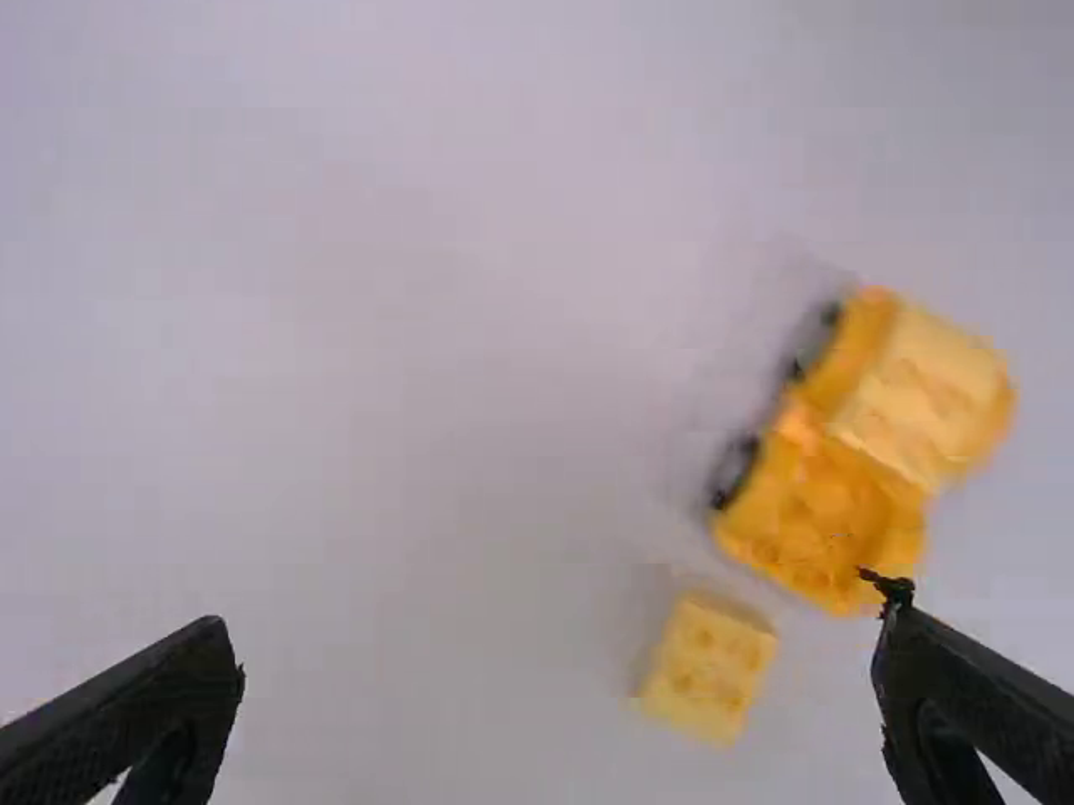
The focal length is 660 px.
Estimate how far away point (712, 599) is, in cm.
22.0
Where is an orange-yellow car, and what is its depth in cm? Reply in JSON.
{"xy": [823, 510], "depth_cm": 19.8}
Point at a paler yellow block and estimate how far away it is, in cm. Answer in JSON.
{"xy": [923, 398], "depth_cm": 17.7}
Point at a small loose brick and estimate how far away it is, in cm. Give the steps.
Pixel: (710, 669)
Edges: (679, 727), (736, 606)
Size in the image = √((736 − 679)² + (727 − 606)²) = 134 px
True size ≈ 4.3 cm
Depth = focal length × true size ÷ size in the image = 660 × 4.3 ÷ 134 = 21.2 cm
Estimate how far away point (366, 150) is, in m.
0.229
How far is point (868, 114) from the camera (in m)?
0.213
